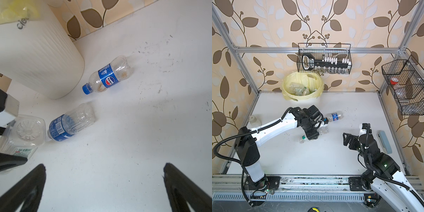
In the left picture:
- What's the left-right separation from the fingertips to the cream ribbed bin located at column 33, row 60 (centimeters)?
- 18.7 centimeters left
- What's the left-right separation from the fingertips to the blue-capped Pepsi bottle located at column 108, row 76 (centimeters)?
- 1.4 centimeters right
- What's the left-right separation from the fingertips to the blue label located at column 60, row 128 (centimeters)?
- 11.5 centimeters left
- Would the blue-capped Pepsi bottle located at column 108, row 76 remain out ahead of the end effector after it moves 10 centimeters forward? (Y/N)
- Y
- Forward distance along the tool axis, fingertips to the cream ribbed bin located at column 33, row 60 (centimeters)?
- 27.2 centimeters
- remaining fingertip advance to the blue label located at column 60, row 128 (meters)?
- 0.194 meters
